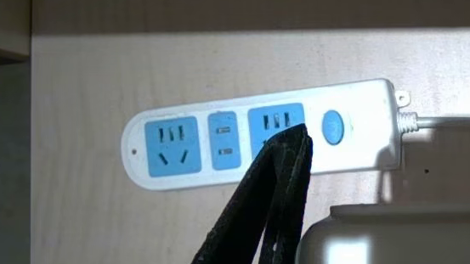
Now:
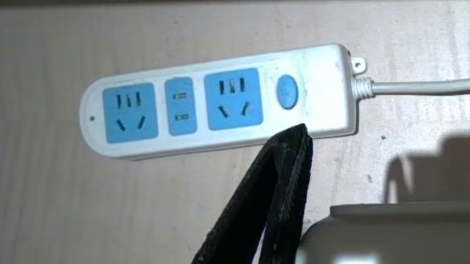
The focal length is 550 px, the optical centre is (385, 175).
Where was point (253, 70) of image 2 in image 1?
[298, 105]
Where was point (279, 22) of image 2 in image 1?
[321, 54]
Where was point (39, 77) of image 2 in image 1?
[77, 107]
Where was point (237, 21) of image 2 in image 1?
[278, 52]
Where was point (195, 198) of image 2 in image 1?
hidden
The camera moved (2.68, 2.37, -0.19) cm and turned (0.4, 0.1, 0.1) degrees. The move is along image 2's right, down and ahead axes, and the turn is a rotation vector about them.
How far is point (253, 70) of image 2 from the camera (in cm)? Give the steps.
Match in image 1: (298, 105)
Lens distortion: small
Corrected for the turn = (298, 105) rotated by (-0.4, -0.1, -0.1) degrees = (297, 109)
Shift in x = 297 - 253 = 44 px
Pixels from centre = 297 - 385 = -88 px
Depth = (focal length * move right - pixels from centre * move ahead) / shift = (550 * 2.68 - (-88) * (-0.19)) / 44 = (1474 - 16.72) / 44 = 1457.28 / 44 = 33.1 cm
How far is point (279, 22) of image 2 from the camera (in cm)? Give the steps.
Match in image 1: (321, 54)
Lens distortion: small
Corrected for the turn = (321, 54) rotated by (-0.4, -0.1, -0.1) degrees = (320, 58)
Shift in x = 320 - 279 = 41 px
Pixels from centre = 320 - 385 = -65 px
Depth = (focal length * move right - pixels from centre * move ahead) / shift = (550 * 2.68 - (-65) * (-0.19)) / 41 = (1474 - 12.35) / 41 = 1461.65 / 41 = 35.7 cm
